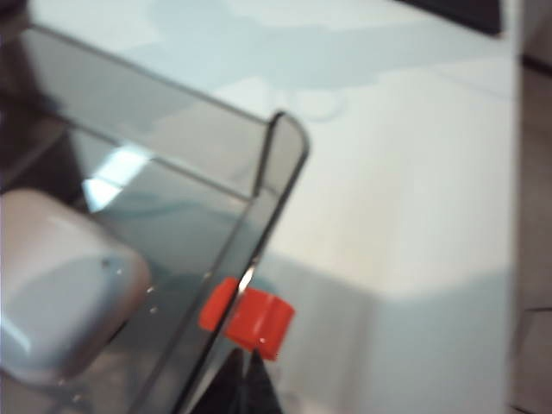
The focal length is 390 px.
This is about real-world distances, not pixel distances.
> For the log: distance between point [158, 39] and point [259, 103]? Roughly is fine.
About 10cm.
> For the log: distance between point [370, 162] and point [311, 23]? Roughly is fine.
About 16cm.
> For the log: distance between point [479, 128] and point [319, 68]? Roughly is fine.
About 14cm.
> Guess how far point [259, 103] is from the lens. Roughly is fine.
About 27cm.
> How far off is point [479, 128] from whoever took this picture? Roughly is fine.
About 31cm.
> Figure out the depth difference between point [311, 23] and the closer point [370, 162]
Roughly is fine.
About 9cm.
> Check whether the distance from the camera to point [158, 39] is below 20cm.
No.
